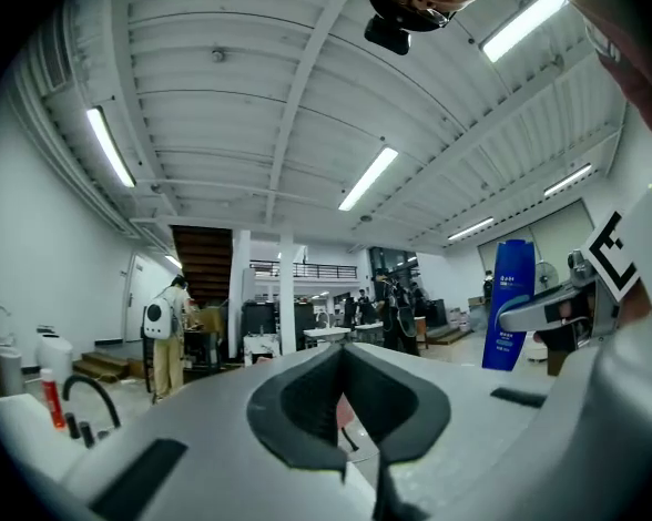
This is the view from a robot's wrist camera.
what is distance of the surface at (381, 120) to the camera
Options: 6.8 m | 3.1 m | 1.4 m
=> 1.4 m
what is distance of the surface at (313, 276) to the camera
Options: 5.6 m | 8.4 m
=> 5.6 m
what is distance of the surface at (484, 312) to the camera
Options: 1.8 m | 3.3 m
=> 3.3 m
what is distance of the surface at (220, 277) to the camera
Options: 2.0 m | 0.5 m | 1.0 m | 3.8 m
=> 3.8 m
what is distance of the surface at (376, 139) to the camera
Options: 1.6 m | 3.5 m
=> 1.6 m
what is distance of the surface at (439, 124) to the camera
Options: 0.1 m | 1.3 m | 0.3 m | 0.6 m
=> 1.3 m
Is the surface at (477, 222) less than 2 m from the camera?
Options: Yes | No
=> No
